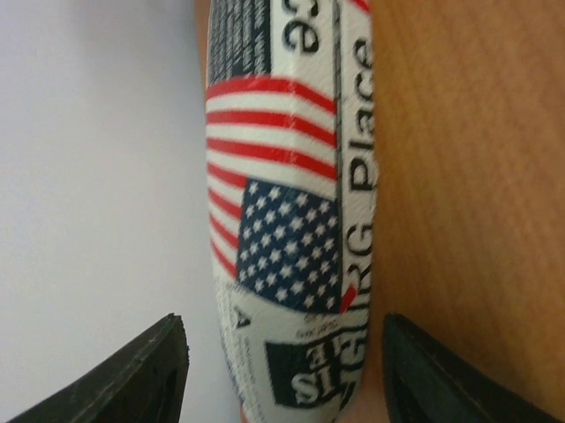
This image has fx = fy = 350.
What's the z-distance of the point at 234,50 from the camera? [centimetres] 8.0
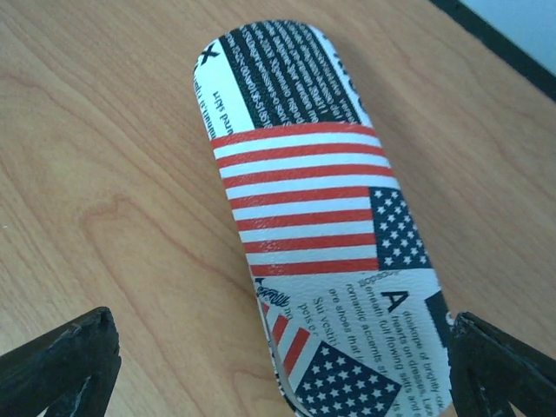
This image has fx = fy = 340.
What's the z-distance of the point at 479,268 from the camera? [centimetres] 14.7
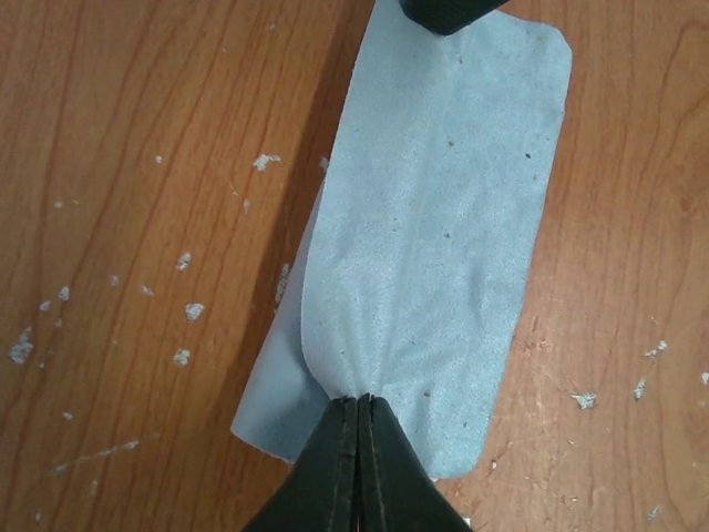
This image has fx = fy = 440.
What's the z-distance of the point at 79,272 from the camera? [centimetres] 11.3
